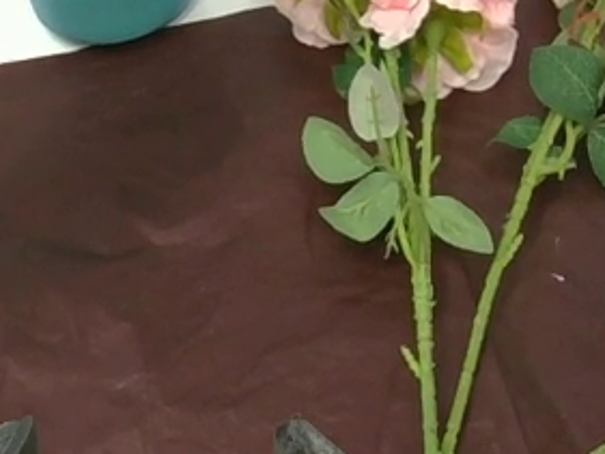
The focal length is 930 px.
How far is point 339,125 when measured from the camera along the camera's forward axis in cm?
47.8

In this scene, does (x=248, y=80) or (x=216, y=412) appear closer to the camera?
(x=216, y=412)

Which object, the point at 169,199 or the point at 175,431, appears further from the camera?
the point at 169,199

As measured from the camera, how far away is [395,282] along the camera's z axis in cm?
41.5

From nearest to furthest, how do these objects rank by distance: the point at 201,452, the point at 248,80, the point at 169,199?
the point at 201,452 < the point at 169,199 < the point at 248,80

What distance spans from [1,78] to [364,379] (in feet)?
0.929

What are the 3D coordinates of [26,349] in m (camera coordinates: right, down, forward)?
(-0.121, 0.053, 0.393)

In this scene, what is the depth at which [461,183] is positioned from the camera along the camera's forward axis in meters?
0.448

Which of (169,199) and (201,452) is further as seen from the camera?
(169,199)

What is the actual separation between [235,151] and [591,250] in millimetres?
171

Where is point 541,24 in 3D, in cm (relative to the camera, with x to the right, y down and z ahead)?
(12.0, -10.2, 51.6)

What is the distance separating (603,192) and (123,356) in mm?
224

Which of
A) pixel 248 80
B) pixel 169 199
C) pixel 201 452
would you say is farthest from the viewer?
pixel 248 80

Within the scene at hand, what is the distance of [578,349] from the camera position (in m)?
0.387

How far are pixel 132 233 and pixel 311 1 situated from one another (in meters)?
0.159

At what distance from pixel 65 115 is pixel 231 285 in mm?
153

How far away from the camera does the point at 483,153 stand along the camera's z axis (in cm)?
46.0

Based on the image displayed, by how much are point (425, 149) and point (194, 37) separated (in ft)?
0.548

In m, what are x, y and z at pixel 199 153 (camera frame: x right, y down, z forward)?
(-0.053, -0.036, 0.473)

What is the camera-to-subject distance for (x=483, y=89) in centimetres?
48.8

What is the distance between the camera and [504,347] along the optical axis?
39.0 centimetres

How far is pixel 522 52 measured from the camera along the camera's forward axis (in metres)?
0.503

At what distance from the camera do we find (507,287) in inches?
16.11
